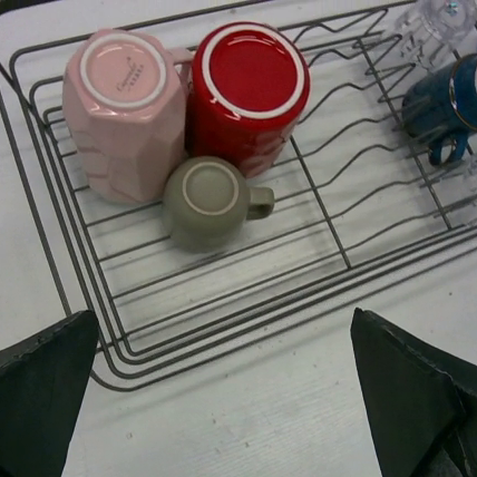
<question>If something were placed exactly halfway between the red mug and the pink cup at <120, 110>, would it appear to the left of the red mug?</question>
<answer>yes</answer>
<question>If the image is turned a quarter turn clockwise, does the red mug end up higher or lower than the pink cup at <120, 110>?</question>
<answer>lower</answer>
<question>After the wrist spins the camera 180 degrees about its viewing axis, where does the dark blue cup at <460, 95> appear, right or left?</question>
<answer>left</answer>
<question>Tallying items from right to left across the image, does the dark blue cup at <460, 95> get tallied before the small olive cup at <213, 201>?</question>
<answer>yes</answer>
